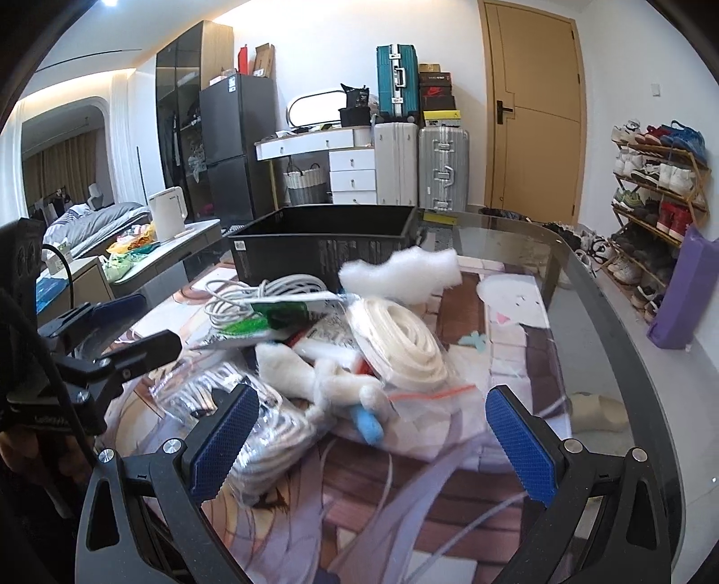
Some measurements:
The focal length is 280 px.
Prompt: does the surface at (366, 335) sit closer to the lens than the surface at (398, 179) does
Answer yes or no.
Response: yes

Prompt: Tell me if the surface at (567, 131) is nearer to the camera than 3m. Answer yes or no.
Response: yes

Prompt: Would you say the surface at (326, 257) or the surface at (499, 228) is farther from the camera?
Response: surface at (499, 228)

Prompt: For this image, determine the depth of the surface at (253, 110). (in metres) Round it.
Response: 1.7

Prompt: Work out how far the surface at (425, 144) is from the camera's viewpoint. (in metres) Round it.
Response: 1.6

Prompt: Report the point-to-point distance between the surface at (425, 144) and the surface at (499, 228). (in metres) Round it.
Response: 1.4

